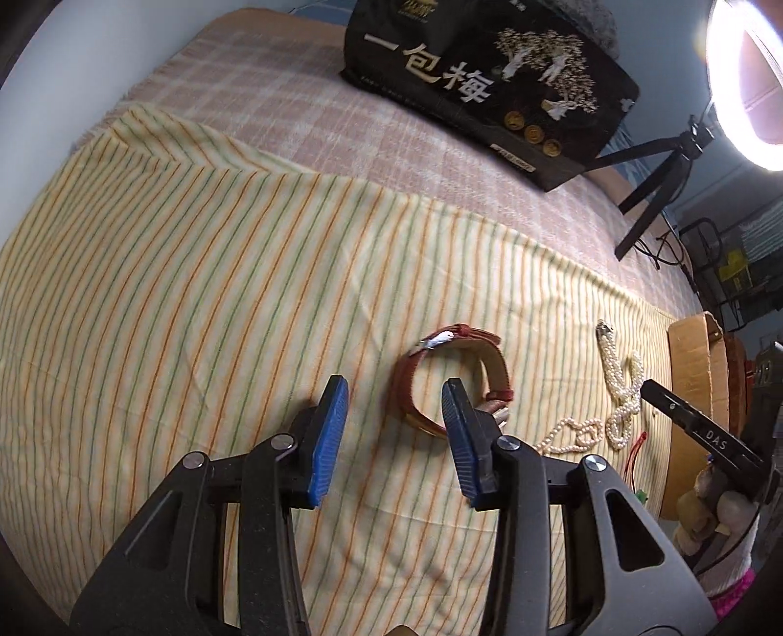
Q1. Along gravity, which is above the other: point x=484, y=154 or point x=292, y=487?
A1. point x=292, y=487

